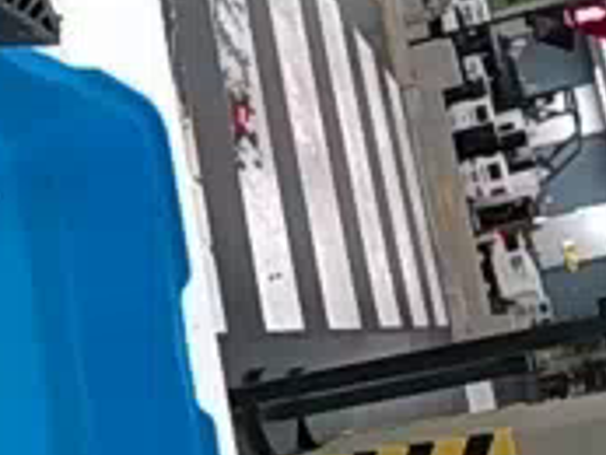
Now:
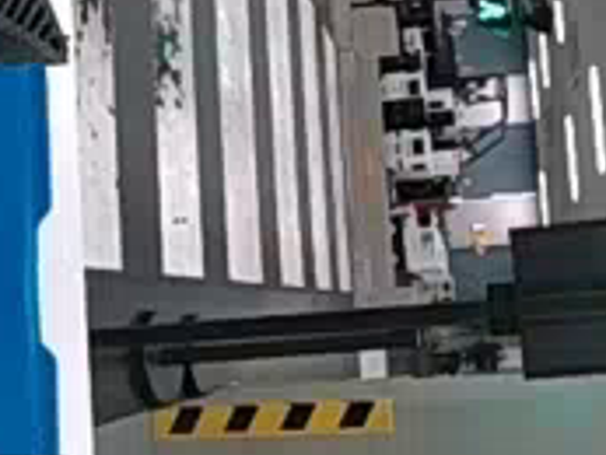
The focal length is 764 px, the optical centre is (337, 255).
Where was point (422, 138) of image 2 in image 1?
[497, 162]
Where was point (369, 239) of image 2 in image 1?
[459, 270]
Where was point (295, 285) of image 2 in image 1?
[393, 325]
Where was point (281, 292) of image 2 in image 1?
[381, 334]
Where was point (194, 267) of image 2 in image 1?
[294, 321]
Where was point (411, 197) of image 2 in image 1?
[494, 223]
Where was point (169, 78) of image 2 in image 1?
[247, 141]
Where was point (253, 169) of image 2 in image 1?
[337, 217]
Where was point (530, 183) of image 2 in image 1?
out of view
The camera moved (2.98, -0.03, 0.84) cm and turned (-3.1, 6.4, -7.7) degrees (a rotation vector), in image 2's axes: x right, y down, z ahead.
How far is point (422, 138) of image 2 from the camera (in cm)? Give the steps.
In image 1: (497, 162)
Lens distortion: small
With the camera's turn undone = (497, 162) rotated by (3.1, -6.4, 7.7) degrees = (424, 138)
Shift in x = 424 − 422 = 2 px, too small to triangulate
Depth by eye ≈ 823.7 cm
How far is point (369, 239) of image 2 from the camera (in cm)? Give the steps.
In image 1: (459, 270)
Lens distortion: small
With the camera's turn undone = (459, 270) rotated by (3.1, -6.4, 7.7) degrees = (373, 239)
Shift in x = 373 − 369 = 4 px, too small to triangulate
Depth by eye ≈ 755.7 cm
